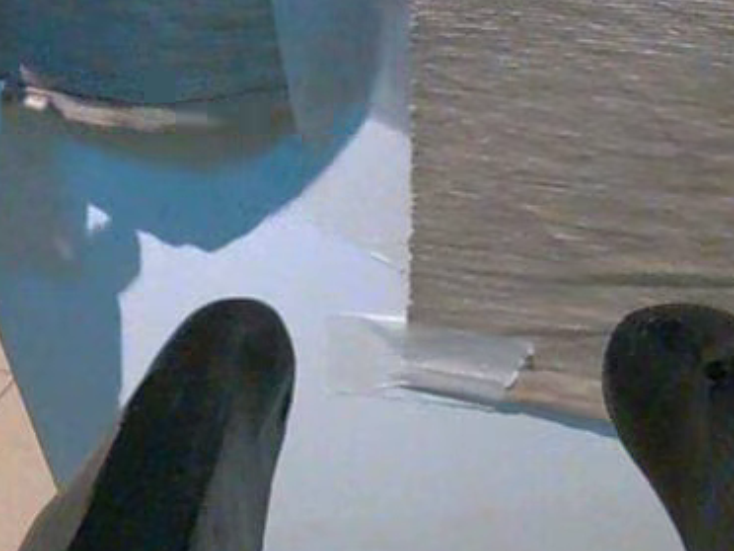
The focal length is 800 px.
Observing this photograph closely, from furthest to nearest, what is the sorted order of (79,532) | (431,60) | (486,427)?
(486,427) > (431,60) > (79,532)

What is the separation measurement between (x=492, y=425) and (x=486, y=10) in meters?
0.17

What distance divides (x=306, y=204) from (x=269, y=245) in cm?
2.8

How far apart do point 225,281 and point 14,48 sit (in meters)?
0.11

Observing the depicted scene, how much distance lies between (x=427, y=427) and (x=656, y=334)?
10.02 inches

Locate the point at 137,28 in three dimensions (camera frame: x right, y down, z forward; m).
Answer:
(-0.068, -0.073, 0.241)

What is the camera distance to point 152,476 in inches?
2.61

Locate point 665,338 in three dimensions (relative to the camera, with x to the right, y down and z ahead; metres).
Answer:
(0.034, 0.007, 0.089)

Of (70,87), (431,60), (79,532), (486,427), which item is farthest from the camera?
(486,427)

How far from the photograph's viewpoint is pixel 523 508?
35.2cm

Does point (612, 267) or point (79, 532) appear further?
point (612, 267)

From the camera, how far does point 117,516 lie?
0.207ft

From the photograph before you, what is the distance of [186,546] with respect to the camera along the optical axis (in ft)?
0.20

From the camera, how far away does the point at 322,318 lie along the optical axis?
31.9 centimetres

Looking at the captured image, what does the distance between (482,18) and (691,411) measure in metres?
0.16

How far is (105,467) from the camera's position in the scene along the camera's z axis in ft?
0.22

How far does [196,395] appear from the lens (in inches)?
3.01

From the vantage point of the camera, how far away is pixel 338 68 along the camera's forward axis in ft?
0.80

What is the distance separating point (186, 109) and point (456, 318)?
0.390 feet

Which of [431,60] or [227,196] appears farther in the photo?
[227,196]

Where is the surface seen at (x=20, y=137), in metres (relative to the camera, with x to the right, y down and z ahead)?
(-0.125, -0.050, 0.294)

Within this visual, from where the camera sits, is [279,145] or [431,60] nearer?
[431,60]

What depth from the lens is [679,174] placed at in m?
0.23
